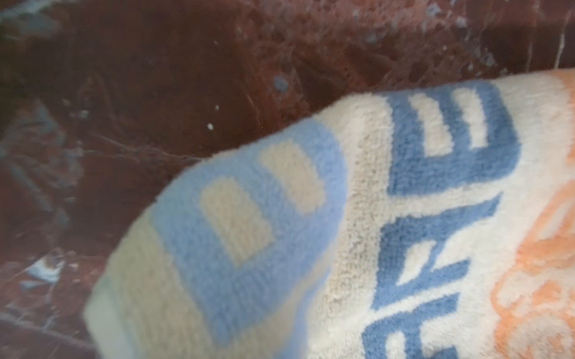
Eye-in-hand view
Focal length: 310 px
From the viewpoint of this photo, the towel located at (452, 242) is 10.1 centimetres away.
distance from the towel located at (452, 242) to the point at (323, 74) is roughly 6.6 centimetres
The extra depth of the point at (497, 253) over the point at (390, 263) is 2.1 centimetres.
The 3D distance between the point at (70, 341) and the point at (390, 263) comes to 12.5 centimetres.
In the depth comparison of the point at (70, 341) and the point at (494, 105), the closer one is the point at (494, 105).
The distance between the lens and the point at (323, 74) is 10.5 centimetres.
